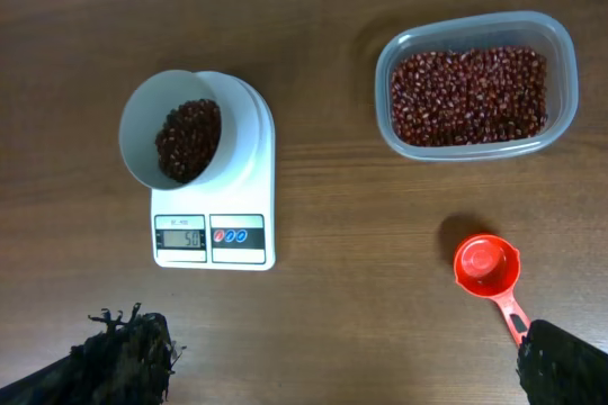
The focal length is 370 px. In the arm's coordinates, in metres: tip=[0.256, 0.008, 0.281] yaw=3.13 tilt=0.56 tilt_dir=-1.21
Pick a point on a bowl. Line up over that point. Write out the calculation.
Bowl: at (517, 28)
Where the gripper would land: (414, 260)
Offset right in the picture ≈ 0.092 m
Offset up in the picture ≈ 0.201 m
Picture right, in the arm's axes = (cos(yaw), sin(yaw)) = (cos(3.13), sin(3.13)) = (-1.000, 0.012)
Picture up, in the arm's axes = (-sin(yaw), cos(yaw)) = (-0.012, -1.000)
Move = offset right * picture right + offset up * picture up = 0.092 * (-1.000, 0.012) + 0.201 * (-0.012, -1.000) = (-0.094, -0.200) m
New position = tip + move = (0.256, 0.008) + (-0.094, -0.200) = (0.162, -0.192) m
Length of the move = sqrt((-0.094)^2 + (-0.200)^2) = 0.221 m
Lined up before moving (within 0.02 m)? 0.221 >= 0.02, so no
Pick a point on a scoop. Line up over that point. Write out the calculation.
Scoop: at (486, 263)
Where the gripper would land: (414, 260)
Offset right in the picture ≈ 0.070 m
Offset up in the picture ≈ -0.001 m
Picture right, in the arm's axes = (cos(yaw), sin(yaw)) = (cos(3.13), sin(3.13)) = (-1.000, 0.012)
Picture up, in the arm's axes = (-sin(yaw), cos(yaw)) = (-0.012, -1.000)
Move = offset right * picture right + offset up * picture up = 0.070 * (-1.000, 0.012) + (-0.001) * (-0.012, -1.000) = (-0.070, 0.002) m
New position = tip + move = (0.256, 0.008) + (-0.070, 0.002) = (0.186, 0.010) m
Length of the move = sqrt((-0.070)^2 + 0.002^2) = 0.070 m
Lined up before moving (within 0.02 m)? 0.070 >= 0.02, so no
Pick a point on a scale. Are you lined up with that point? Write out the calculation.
Scale: at (212, 213)
Where the gripper would land: (414, 260)
Offset right in the picture ≈ -0.223 m
Offset up in the picture ≈ 0.048 m
Picture right, in the arm's axes = (cos(yaw), sin(yaw)) = (cos(3.13), sin(3.13)) = (-1.000, 0.012)
Picture up, in the arm's axes = (-sin(yaw), cos(yaw)) = (-0.012, -1.000)
Move = offset right * picture right + offset up * picture up = -0.223 * (-1.000, 0.012) + 0.048 * (-0.012, -1.000) = (0.222, -0.051) m
New position = tip + move = (0.256, 0.008) + (0.222, -0.051) = (0.478, -0.043) m
Length of the move = sqrt(0.222^2 + (-0.051)^2) = 0.228 m
Lined up (within 0.02 m)? 0.228 >= 0.02, so no
